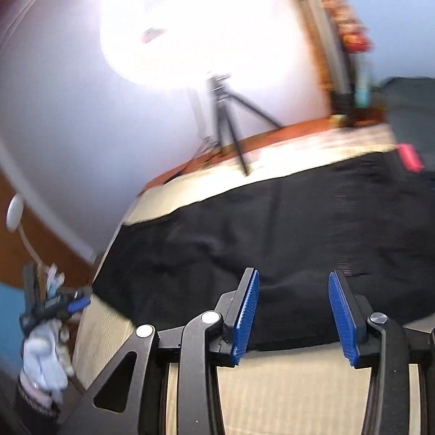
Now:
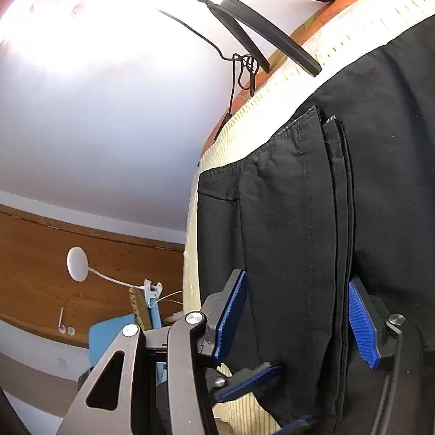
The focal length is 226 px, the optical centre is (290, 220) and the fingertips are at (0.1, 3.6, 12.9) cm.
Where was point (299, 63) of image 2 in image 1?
[241, 162]
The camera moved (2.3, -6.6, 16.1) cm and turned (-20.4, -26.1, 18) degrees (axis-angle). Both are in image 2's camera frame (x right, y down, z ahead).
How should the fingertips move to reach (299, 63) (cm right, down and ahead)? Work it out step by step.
Same point in image 1: (241, 162)
Lens distortion: too large to triangulate
Depth by eye ≈ 18.8 cm
Right of the camera ≈ 0.9 cm
Down from the camera ≈ -16.0 cm
From the fingertips = (right, down, depth) − fingertips = (0.9, -16.0, 18.8) − (0.1, 3.6, 12.9) = (0.8, -19.6, 5.9) cm
Would the fingertips close on that exact spot? no
